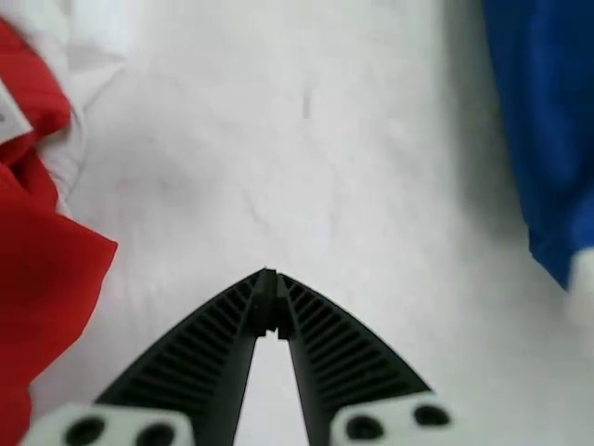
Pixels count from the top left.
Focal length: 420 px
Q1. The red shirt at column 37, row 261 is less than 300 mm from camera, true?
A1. Yes

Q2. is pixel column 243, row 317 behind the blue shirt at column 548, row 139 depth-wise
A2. No

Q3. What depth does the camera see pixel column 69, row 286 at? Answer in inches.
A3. It's about 5.4 in away.

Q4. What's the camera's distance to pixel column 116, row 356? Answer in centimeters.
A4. Maybe 18.8 cm.

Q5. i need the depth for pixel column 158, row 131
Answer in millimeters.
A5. About 158 mm.

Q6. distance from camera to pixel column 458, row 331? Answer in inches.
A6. It's about 7.0 in away.

